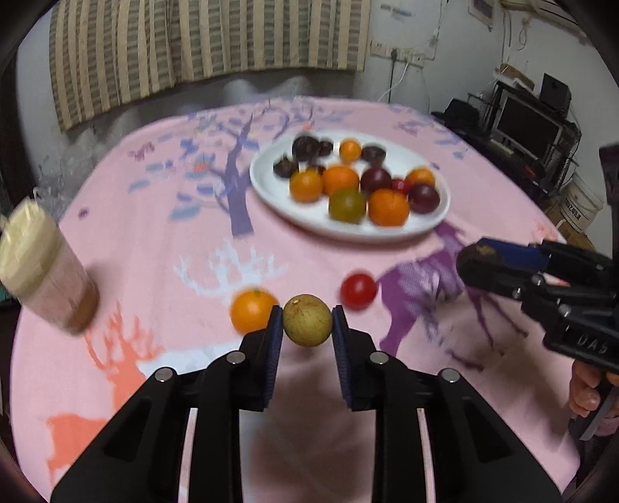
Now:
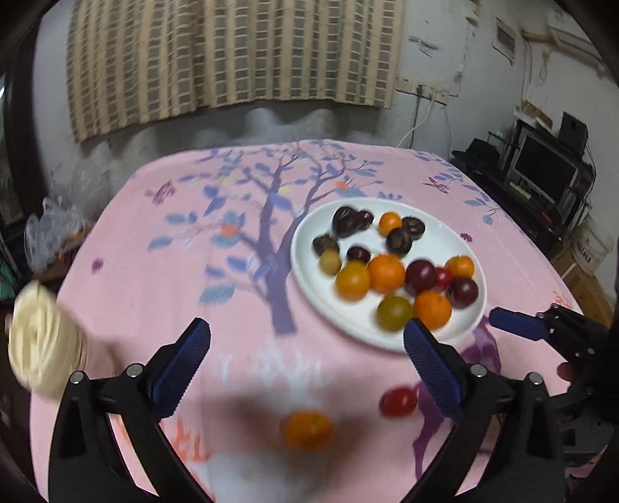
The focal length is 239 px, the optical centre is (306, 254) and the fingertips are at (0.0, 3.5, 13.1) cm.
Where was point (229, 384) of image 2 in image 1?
[186, 280]
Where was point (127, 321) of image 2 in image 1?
[105, 248]
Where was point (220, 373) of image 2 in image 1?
[179, 271]
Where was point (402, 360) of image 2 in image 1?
[361, 254]
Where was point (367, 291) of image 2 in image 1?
[321, 194]
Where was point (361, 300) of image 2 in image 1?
[316, 203]
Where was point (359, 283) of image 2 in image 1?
[311, 183]
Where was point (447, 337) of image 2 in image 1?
[407, 235]
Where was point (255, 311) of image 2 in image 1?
[217, 221]
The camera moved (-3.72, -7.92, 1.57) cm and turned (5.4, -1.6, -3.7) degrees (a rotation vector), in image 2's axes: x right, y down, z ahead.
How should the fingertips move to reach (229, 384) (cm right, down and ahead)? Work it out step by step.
Match in image 1: (186, 280)
Lens distortion: too large to triangulate
Depth by eye ≈ 18.2 cm
Right of the camera ≈ -6.8 cm
Down from the camera ≈ 11.5 cm
From the fingertips = (right, down, depth) − fingertips = (-6.8, 11.5, 18.2) − (0.0, 3.5, 13.1) = (-6.8, 8.0, 5.1) cm
Is that point where the fingertips would close? no
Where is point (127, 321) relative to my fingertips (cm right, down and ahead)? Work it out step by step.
Match in image 1: (105, 248)
Lens distortion: too large to triangulate
Depth by eye ≈ 20.6 cm
Right of the camera ≈ -20.3 cm
Down from the camera ≈ 7.5 cm
From the fingertips = (right, down, depth) − fingertips = (-20.3, 7.5, 20.6) − (0.0, 3.5, 13.1) = (-20.3, 4.0, 7.5) cm
Is that point where the fingertips would close? no
